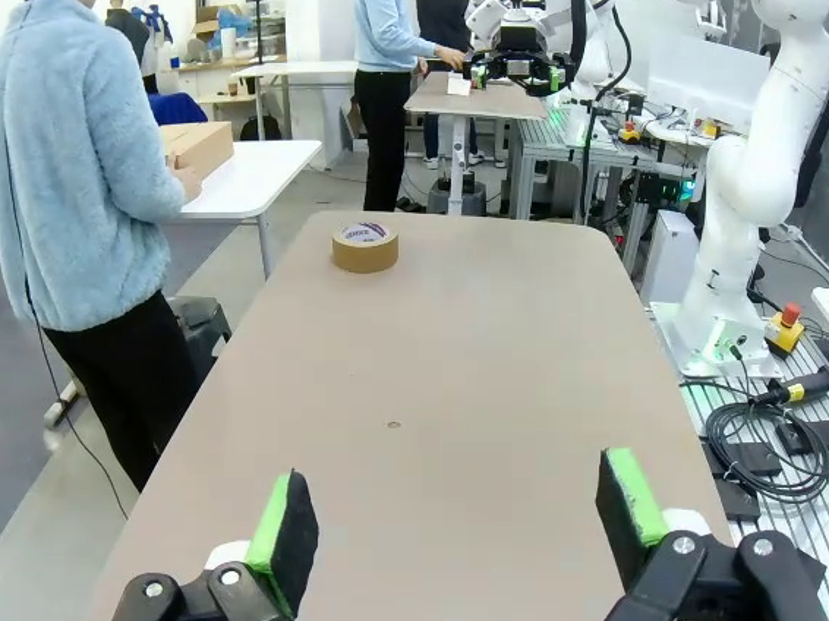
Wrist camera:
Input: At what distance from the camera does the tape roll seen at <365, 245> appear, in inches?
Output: Roughly 32.7 in.
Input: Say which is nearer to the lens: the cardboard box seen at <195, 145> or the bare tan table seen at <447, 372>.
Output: The bare tan table.
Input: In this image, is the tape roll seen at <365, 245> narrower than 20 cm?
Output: Yes.
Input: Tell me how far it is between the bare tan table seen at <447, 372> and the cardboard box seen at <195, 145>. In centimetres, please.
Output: Roughly 97.1 cm.
